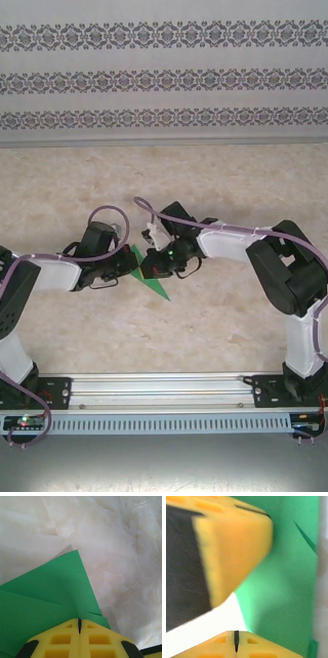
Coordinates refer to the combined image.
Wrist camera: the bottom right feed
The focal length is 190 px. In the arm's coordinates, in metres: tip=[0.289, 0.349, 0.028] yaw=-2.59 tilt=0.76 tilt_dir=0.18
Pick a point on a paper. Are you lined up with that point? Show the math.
Paper: at (289, 572)
Where the gripper would land if lowered straight down: (256, 629)
Offset right in the image ≈ 0.018 m
Offset up in the image ≈ 0.035 m
Image right, in the arm's axes = (cos(yaw), sin(yaw)) = (cos(-2.59), sin(-2.59)) = (-0.852, -0.524)
Image up, in the arm's axes = (-sin(yaw), cos(yaw)) = (0.524, -0.852)
Move = offset right × image right + offset up × image up = 0.018 × (-0.852, -0.524) + 0.035 × (0.524, -0.852) = (0.003, -0.039) m
Target = tip + move = (0.289, 0.349) + (0.003, -0.039) = (0.292, 0.310) m
Length of the move = √(0.003² + (-0.039)²) = 0.039 m
Lined up (within 0.02 m)? 0.039 ≥ 0.02, so no
